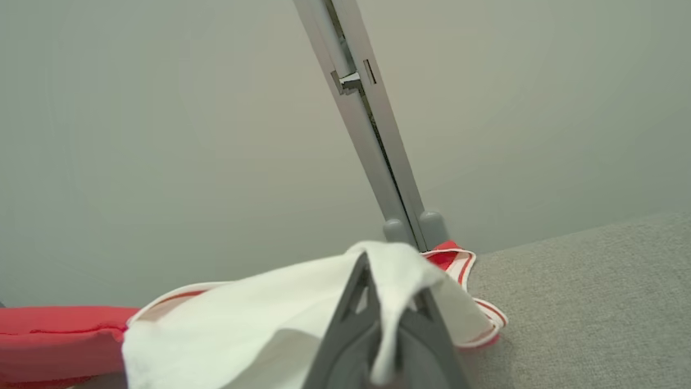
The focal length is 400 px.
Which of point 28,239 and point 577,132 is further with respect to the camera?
point 28,239

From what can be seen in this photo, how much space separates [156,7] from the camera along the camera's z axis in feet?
1.98

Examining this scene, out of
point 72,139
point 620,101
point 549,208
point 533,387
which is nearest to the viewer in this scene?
point 533,387

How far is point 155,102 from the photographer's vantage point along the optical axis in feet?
2.21

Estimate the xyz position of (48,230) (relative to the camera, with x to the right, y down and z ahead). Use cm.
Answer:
(-60.6, 7.4, 84.6)

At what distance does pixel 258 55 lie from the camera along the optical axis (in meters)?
0.61

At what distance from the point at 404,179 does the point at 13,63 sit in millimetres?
656

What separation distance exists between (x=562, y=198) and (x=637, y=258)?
1.243 ft

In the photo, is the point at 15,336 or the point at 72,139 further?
the point at 72,139

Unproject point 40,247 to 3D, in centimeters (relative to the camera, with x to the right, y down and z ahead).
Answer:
(-64.6, 11.3, 87.4)

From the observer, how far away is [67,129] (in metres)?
0.72

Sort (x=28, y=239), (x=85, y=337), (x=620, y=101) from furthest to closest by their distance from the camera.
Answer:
(x=28, y=239), (x=620, y=101), (x=85, y=337)

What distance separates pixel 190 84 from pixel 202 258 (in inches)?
13.53

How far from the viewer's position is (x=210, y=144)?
27.33 inches

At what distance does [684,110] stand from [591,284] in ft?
1.42

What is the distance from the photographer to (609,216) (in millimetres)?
625

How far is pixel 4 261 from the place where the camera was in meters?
0.91

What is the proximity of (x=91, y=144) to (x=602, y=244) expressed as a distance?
2.561ft

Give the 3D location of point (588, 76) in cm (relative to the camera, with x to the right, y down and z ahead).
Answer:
(32.9, -16.0, 53.8)

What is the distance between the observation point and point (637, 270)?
26.7cm

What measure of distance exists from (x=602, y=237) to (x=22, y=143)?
2.984 ft

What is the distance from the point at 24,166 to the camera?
0.77 m

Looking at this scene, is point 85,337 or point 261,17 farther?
point 261,17
